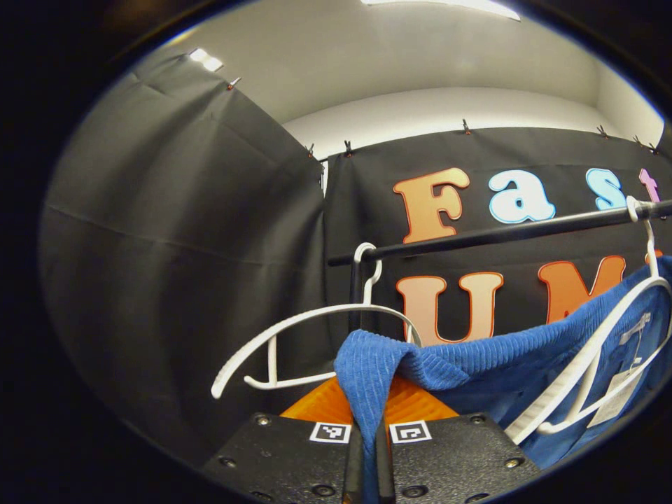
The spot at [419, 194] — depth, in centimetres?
~73.1 centimetres
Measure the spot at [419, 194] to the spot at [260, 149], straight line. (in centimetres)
~58.6 centimetres
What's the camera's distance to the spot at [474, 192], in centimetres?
~62.0 centimetres
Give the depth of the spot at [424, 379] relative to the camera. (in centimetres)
~10.2 centimetres
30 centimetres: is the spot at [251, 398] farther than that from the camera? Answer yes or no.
yes
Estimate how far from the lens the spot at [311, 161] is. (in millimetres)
~954 millimetres
